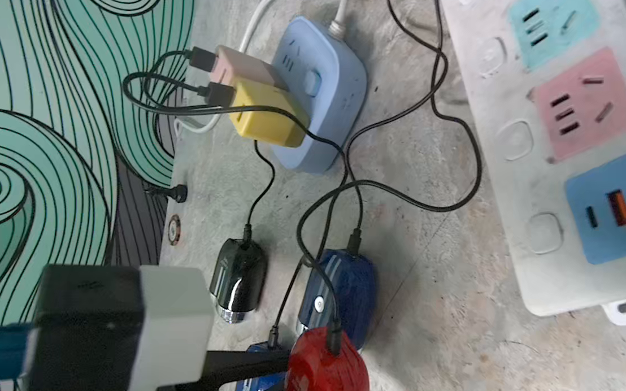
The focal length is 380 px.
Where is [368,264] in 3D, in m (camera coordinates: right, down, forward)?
(0.041, 0.045, 0.264)

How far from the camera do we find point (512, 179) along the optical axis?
156 mm

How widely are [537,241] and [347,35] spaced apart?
0.225m

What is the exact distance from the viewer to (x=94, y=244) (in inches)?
25.38

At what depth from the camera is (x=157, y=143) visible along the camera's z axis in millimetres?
654

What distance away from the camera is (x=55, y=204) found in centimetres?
61.4

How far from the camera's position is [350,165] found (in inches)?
11.48

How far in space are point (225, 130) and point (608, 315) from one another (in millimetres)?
435

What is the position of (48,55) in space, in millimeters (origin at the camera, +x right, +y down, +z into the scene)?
(-311, -161, 582)

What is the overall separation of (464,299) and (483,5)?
0.146 meters

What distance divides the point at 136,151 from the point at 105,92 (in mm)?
80

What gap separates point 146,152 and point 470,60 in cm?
56.3

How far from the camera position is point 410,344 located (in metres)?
0.229

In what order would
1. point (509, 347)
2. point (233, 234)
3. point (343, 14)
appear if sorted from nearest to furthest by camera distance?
point (509, 347) < point (343, 14) < point (233, 234)

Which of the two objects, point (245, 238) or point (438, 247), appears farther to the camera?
point (245, 238)

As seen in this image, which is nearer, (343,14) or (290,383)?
(290,383)

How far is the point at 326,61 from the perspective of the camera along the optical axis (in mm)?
285

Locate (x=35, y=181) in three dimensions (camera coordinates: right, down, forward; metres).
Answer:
(-0.338, -0.015, 0.599)

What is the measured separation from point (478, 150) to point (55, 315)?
0.613ft

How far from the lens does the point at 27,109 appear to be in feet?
1.910

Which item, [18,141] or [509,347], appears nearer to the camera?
[509,347]

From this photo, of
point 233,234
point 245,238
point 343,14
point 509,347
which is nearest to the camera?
point 509,347

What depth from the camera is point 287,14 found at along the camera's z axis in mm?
391
